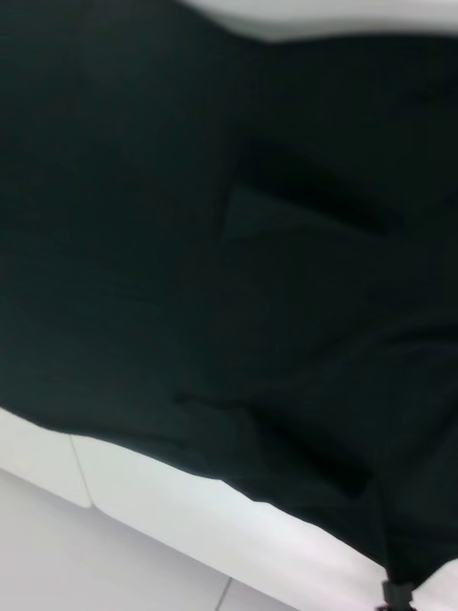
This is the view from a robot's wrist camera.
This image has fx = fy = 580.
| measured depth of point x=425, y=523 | 19.1 inches. |
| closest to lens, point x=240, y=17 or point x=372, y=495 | Point x=240, y=17. |
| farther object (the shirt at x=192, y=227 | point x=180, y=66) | The shirt at x=192, y=227. |
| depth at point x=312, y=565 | 25.6 inches. |
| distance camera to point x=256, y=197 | 13.2 inches. |
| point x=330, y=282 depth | 14.1 inches. |
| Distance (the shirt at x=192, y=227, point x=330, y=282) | 3.8 inches. |
